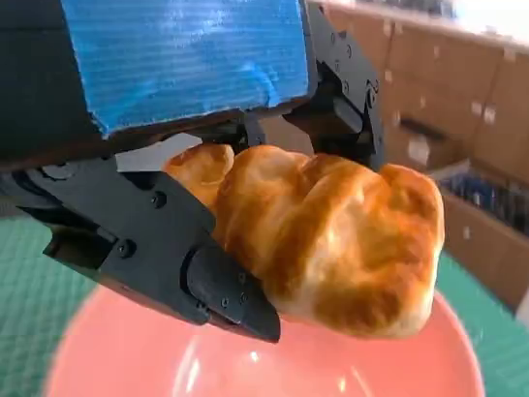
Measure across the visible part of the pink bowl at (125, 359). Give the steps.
Physical size ≈ 20.5 cm
Edges: (61, 342), (470, 342)
Apparent size = 470 − 61 = 409 px
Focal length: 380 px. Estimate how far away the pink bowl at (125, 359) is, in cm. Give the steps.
Depth = focal length × physical size / apparent size = 380 × 20.5 / 409 = 19.0 cm
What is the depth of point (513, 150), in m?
1.67
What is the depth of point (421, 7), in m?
2.12
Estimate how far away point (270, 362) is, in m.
0.26
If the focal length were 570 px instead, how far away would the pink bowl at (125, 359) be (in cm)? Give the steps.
Depth = focal length × physical size / apparent size = 570 × 20.5 / 409 = 28.6 cm
